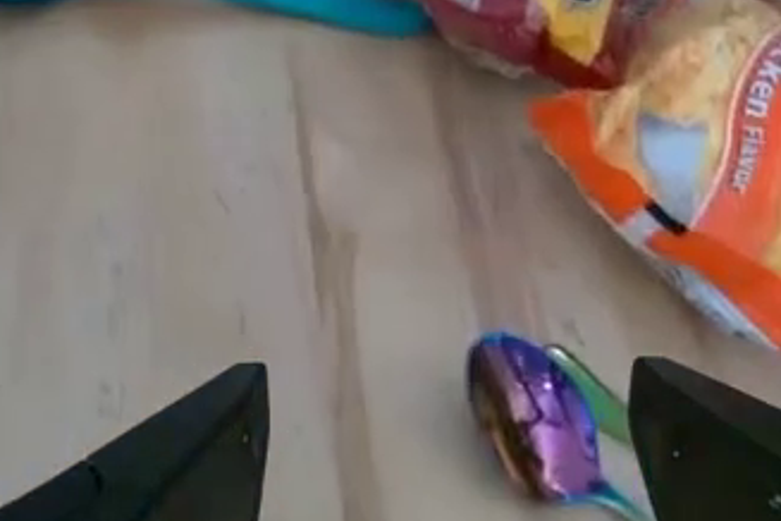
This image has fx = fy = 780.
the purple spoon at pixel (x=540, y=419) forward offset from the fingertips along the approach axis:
0.077 m
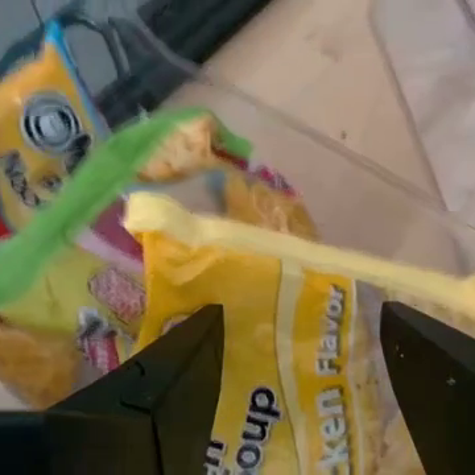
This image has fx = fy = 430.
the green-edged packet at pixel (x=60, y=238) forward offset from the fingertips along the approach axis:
0.019 m
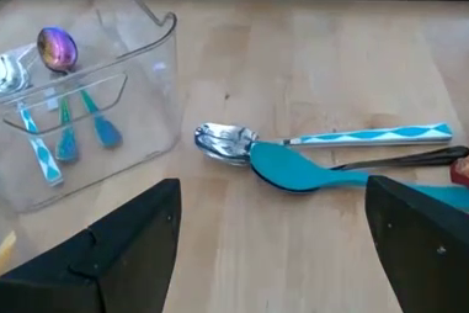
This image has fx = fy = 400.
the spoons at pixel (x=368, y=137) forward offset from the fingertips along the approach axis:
0.189 m
